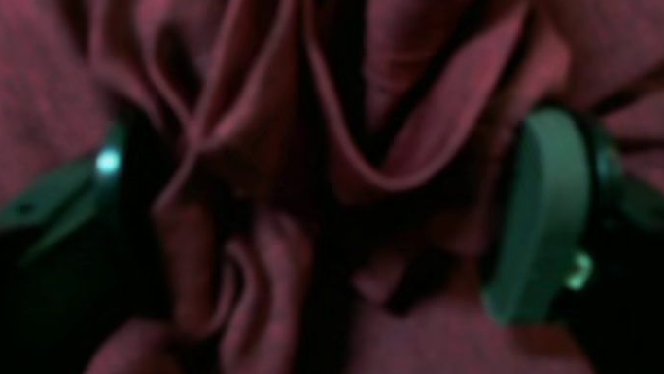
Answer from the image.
Tell me whether the spot at pixel (580, 167) is closer to the camera than the spot at pixel (61, 137). True or false? -> True.
Of the two, the spot at pixel (561, 237) and the spot at pixel (657, 169), which is closest to the camera? -> The spot at pixel (561, 237).
At what distance from the camera does the spot at pixel (114, 210) appear? Roughly is fine. -> 81 mm.
Quick check: how far is the spot at pixel (401, 165) from the spot at pixel (61, 137)? Roughly is fine. -> 63 mm.
Check: the spot at pixel (401, 165) nearer than 40 mm to camera? True or false? -> False.
Measure the straight-line distance from the spot at pixel (580, 167) to the spot at pixel (383, 156). Roughly is fine. -> 31 mm.
Work out how far the spot at pixel (383, 156) is from the camera's viewpoint. Roughly is fine. -> 89 mm.
